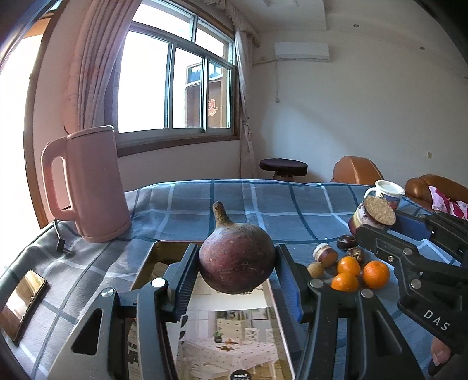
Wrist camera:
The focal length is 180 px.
**Question:** Horizontal centring check: should the pink kettle move left or right, with the camera held still? Answer in JSON.
**Answer:** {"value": "right"}

**Question:** Which 3D move takes the big purple-brown fruit near column 236, row 256 to the pink kettle near column 99, row 212, stated as camera left/right, up/down and forward/back distances? [centimetres] Positive means right and down and forward. Answer in JSON.
**Answer:** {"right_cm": -27.1, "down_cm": -0.6, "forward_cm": 19.2}

**Question:** Is the big purple-brown fruit near column 236, row 256 too wide to go between the gripper's fingers at their full opening of 2 cm? Answer in JSON.
**Answer:** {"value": true}

